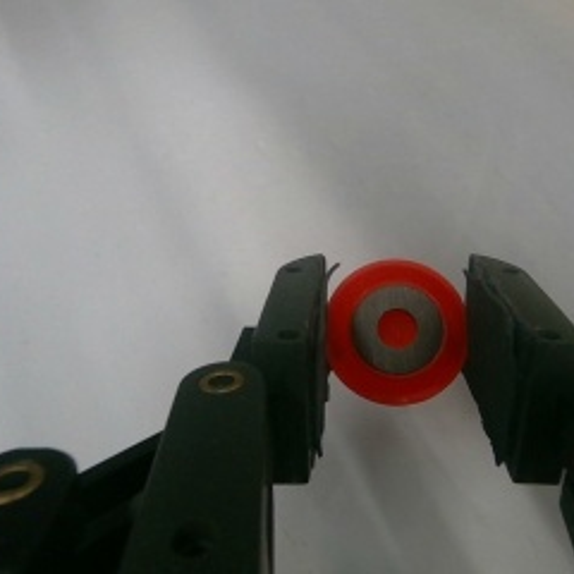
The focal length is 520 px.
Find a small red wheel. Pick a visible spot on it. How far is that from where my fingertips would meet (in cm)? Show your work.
Where the fingertips would meet: pixel (396, 317), depth ~ 11.2 cm
Small red wheel: pixel (395, 309), depth ~ 9.0 cm
Forward = object depth - fingertip depth = 9.0 - 11.2 = -2.2 cm
Right of the fingertips ~ -0.2 cm
Down from the fingertips ~ -0.3 cm
Distance = sqrt(forward**2 + right**2 + down**2) = sqrt((-2.2)**2 + (-0.2)**2 + (-0.3)**2) = 2.2 cm
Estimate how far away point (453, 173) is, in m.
0.165
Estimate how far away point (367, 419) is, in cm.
12.8
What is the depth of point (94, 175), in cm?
16.3
